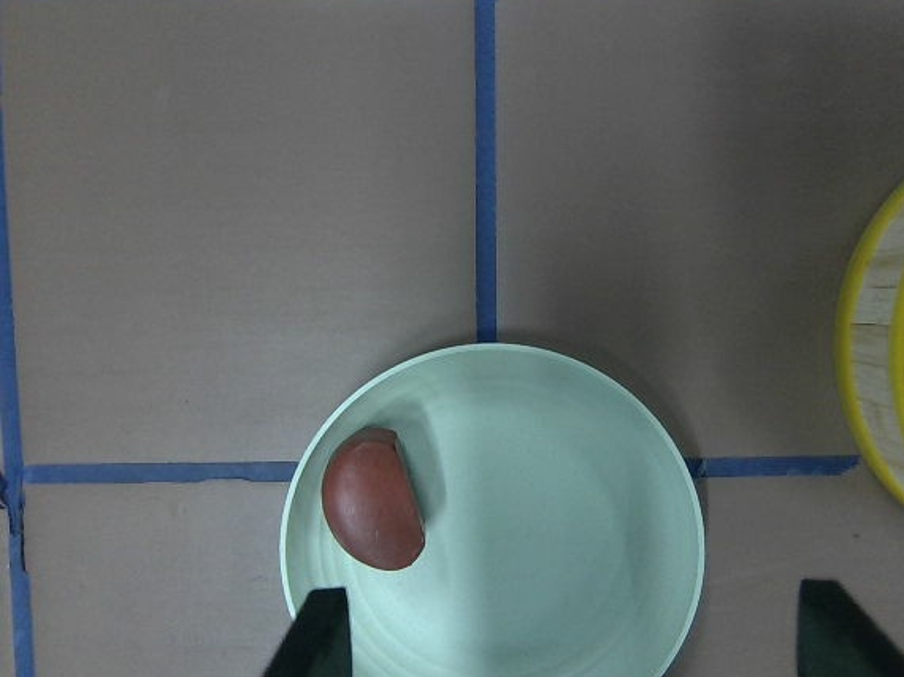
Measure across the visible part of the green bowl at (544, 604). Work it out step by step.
Actual size ≈ 19.8 cm
Opposite edges: (281, 531), (703, 531)
Size in pixels = 703 - 281 = 422 px
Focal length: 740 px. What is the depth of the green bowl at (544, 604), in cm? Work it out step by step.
Depth = focal length * actual size / size in pixels = 740 * 19.8 / 422 = 34.7 cm
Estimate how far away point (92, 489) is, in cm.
36.9
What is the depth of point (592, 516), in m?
0.37
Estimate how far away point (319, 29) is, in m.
0.36
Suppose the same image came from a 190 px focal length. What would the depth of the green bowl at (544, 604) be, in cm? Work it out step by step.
Depth = focal length * actual size / size in pixels = 190 * 19.8 / 422 = 8.9 cm
